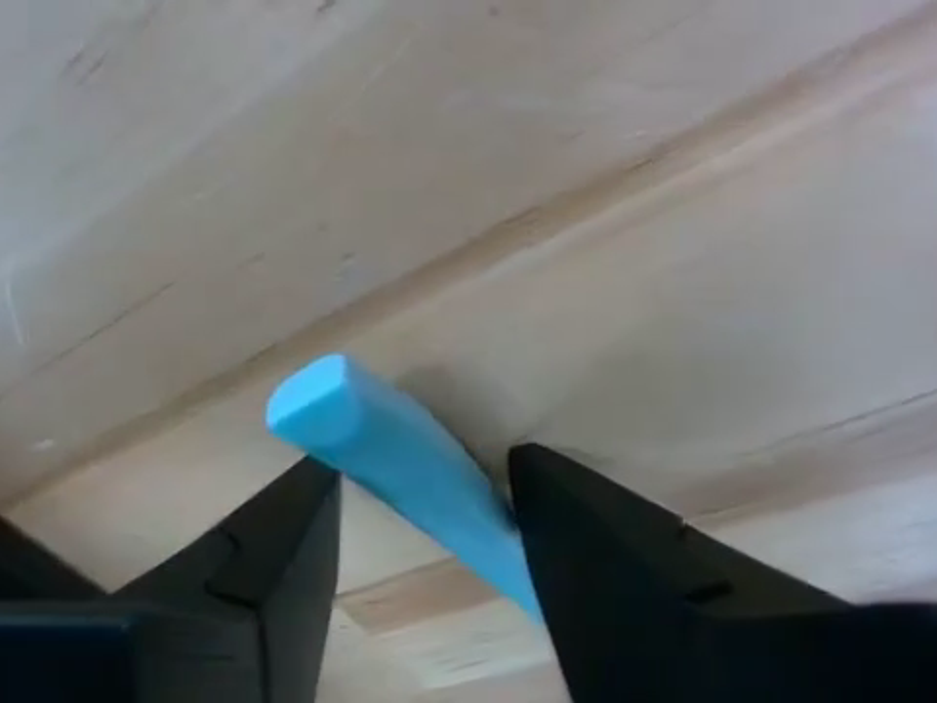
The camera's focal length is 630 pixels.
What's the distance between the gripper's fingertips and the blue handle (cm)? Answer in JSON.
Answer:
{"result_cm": 2.3}
